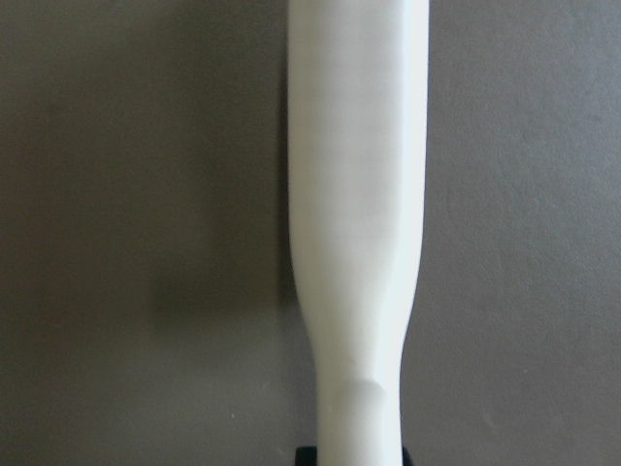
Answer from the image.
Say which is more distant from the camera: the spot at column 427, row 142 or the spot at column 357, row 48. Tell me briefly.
Farther: the spot at column 427, row 142
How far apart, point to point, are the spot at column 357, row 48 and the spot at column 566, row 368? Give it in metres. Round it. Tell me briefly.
0.16 meters or so.
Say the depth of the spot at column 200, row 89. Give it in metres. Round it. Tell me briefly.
Its depth is about 0.19 meters.
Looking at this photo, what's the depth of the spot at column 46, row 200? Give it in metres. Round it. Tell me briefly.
Its depth is about 0.19 meters.
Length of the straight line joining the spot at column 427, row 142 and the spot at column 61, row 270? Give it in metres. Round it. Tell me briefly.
The distance is about 0.17 meters.
